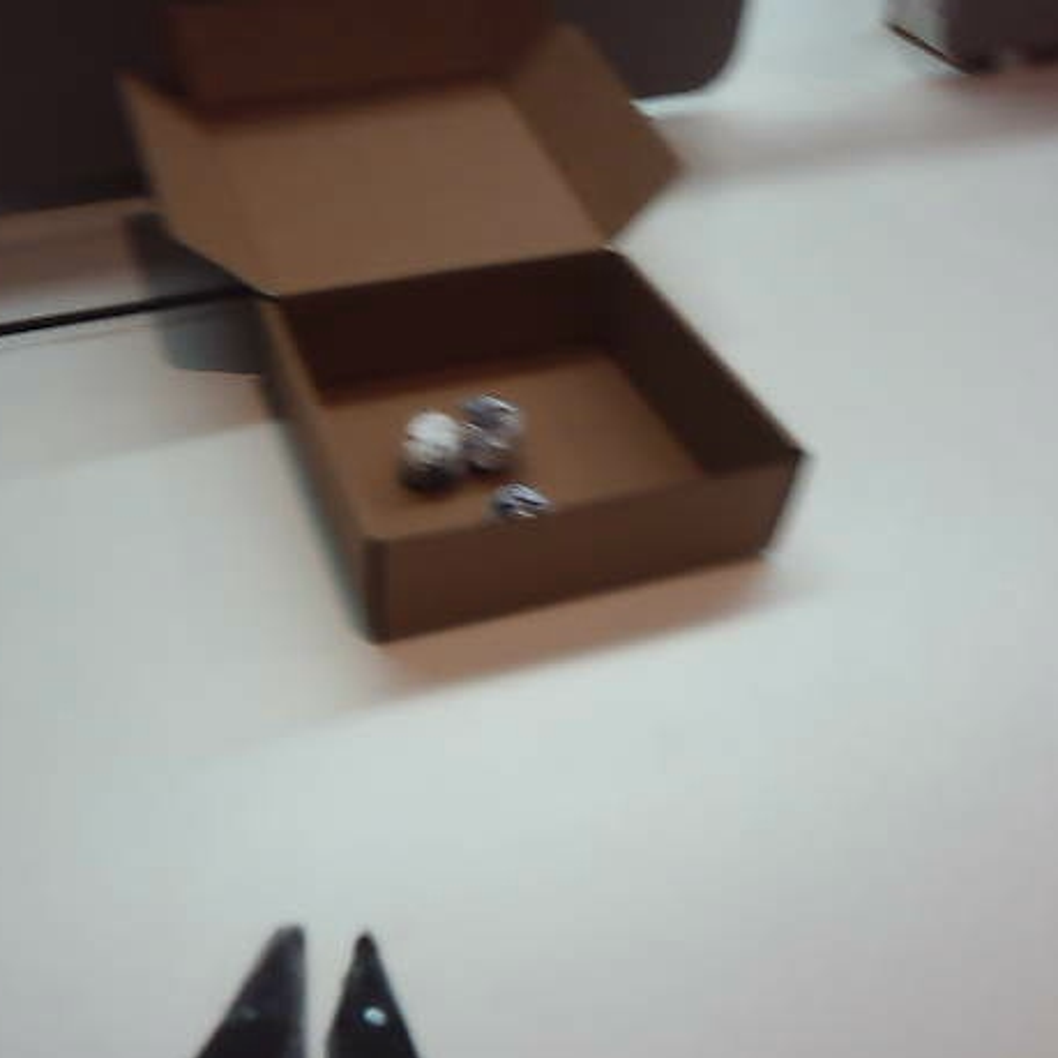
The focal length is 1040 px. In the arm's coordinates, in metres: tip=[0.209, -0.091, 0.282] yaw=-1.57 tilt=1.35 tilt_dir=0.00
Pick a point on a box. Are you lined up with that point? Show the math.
Box: at (685, 515)
Where the gripper would land if lowered straight down: below the picture
Gap right in the picture: about 0.122 m
Gap up in the picture: about 0.314 m
Picture right, in the arm's axes = (cos(yaw), sin(yaw)) = (cos(-1.57), sin(-1.57)) = (0.001, -1.000)
Picture up, in the arm's axes = (-sin(yaw), cos(yaw)) = (1.000, 0.001)
Move = gap right * picture right + gap up * picture up = 0.122 * (0.001, -1.000) + 0.314 * (1.000, 0.001) = (0.314, -0.122) m
New position = tip + move = (0.209, -0.091) + (0.314, -0.122) = (0.523, -0.213) m
Length of the move = sqrt(0.314^2 + (-0.122)^2) = 0.337 m
Lined up (within 0.02 m)? 0.337 >= 0.02, so no
